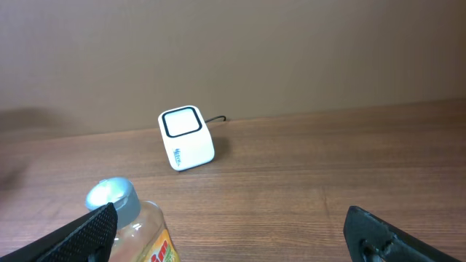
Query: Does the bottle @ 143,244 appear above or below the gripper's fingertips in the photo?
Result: Below
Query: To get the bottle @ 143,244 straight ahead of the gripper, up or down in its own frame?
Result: Down
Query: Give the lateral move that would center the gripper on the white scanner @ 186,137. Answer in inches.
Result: Left: 3.4 in
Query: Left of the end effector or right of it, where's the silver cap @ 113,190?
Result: Left
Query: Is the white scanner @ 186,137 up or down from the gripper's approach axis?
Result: Down
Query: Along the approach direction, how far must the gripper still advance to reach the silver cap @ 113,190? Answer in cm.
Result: 5.6 cm
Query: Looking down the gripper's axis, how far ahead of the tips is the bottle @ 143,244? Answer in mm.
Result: 48 mm
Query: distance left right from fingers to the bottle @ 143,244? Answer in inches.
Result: Left: 2.5 in
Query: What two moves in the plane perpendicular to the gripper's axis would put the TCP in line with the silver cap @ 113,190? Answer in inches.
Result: Left: 3.1 in, then down: 1.3 in
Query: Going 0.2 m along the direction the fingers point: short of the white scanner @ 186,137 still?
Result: Yep
